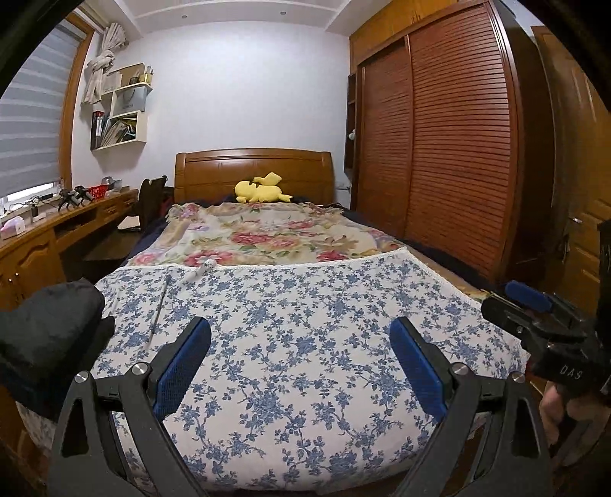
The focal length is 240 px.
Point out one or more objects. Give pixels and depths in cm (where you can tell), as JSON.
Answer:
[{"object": "yellow plush toy", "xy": [259, 190], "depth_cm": 176.8}, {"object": "dark folded garment", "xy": [46, 340]}, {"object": "headboard", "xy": [253, 168], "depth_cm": 185.9}, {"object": "blue-flowered cover", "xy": [305, 344], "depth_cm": 50.4}, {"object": "wooden desk", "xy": [57, 244]}, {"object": "red-flowered blanket", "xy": [267, 237], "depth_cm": 121.5}]

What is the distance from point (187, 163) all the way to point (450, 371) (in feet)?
6.984

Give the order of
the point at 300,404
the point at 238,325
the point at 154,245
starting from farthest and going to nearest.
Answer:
the point at 154,245, the point at 238,325, the point at 300,404

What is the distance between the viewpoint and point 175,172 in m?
1.718

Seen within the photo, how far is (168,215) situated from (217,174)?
57.2 centimetres

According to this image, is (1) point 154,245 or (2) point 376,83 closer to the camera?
(1) point 154,245

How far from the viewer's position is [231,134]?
1.793 metres

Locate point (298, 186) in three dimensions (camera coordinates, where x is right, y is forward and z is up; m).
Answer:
(-0.016, 1.982, 0.616)

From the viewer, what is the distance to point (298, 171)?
6.443 ft

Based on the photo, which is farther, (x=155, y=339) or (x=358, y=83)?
(x=358, y=83)

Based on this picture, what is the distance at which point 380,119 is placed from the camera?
1.351 metres

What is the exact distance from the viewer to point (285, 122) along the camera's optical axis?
1.864m

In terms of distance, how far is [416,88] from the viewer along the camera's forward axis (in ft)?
3.029

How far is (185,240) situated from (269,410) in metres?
0.989

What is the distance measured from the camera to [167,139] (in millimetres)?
1644

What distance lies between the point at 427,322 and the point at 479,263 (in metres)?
0.459

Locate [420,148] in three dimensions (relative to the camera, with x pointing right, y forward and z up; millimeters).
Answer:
(636, 1025, 575)

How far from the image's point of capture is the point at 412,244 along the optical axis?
3.401 ft
